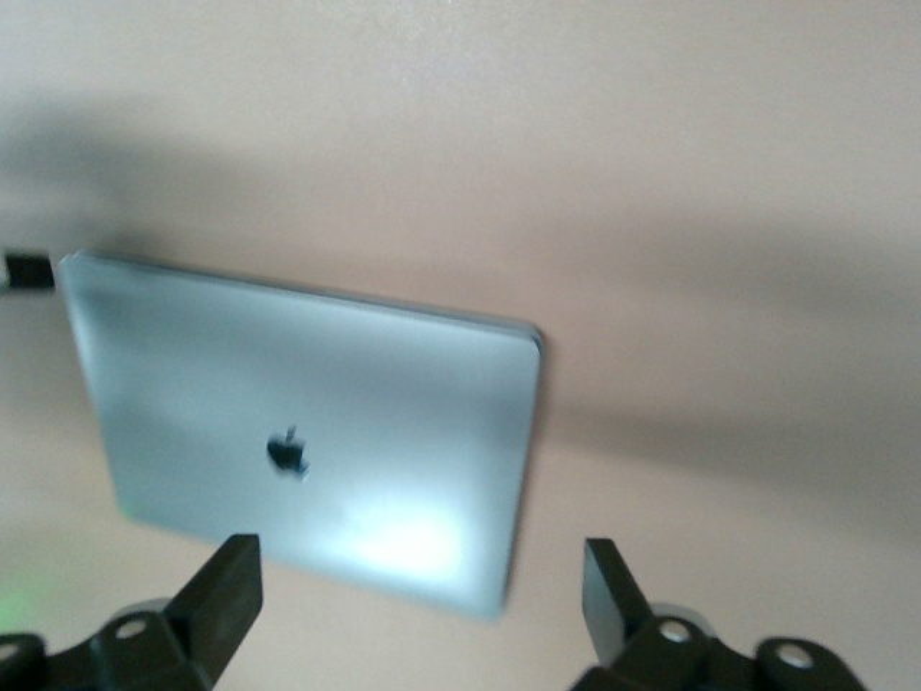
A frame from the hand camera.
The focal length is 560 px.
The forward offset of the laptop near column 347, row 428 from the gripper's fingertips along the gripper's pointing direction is 7 in.
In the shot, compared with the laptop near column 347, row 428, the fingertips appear lower.
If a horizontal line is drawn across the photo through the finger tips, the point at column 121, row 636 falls below it.
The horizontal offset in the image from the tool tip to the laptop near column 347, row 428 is 2 in left.
